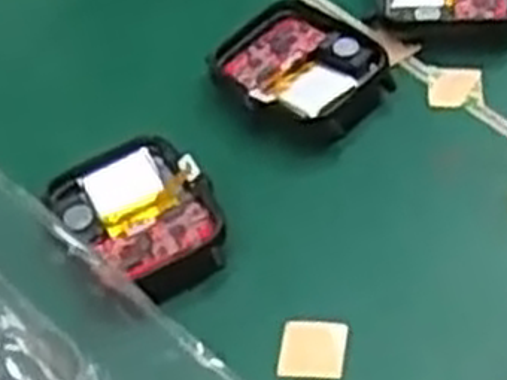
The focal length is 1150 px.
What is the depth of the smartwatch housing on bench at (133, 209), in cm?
29.2
